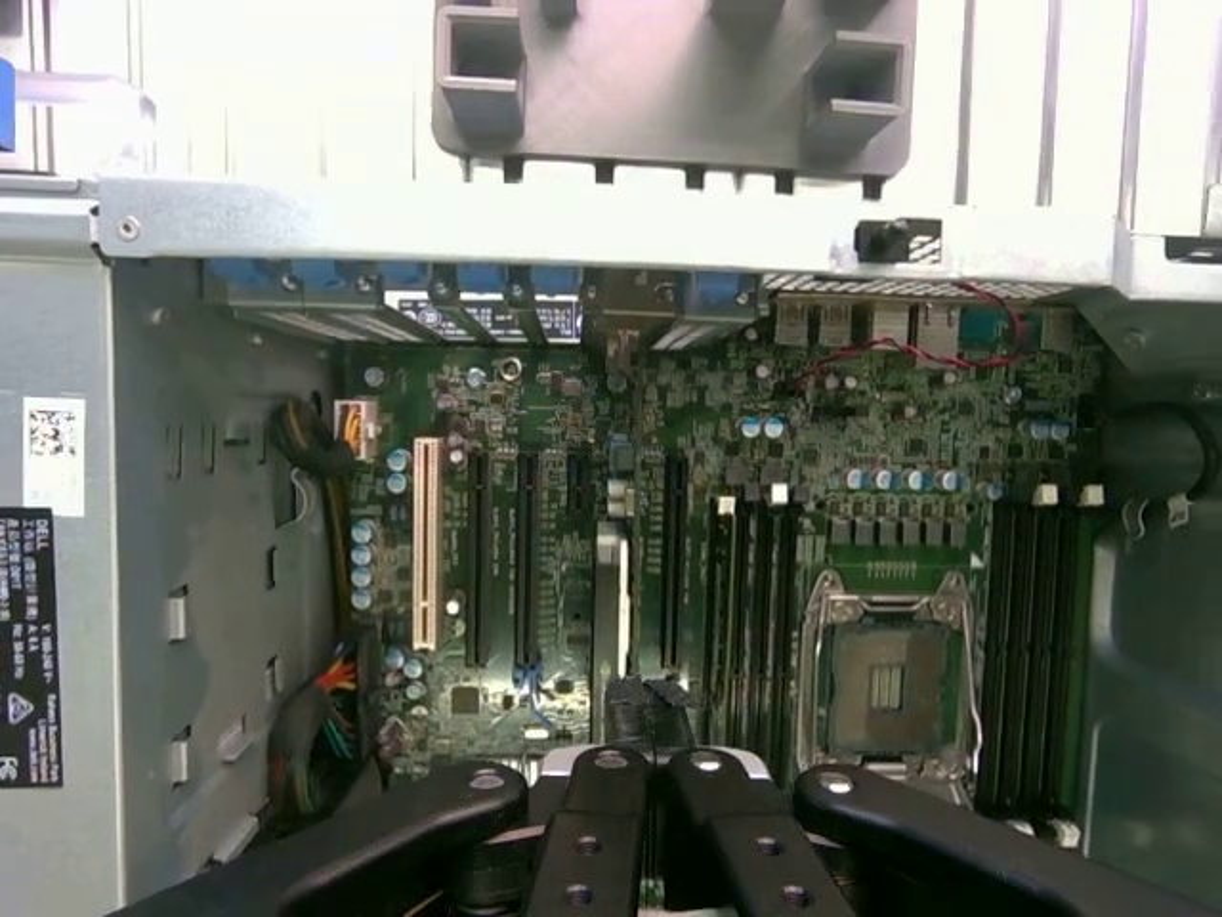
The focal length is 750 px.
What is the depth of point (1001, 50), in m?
0.333
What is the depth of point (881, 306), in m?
0.288
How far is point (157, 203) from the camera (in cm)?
15.7
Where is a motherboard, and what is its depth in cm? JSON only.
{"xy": [749, 516], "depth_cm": 31.6}
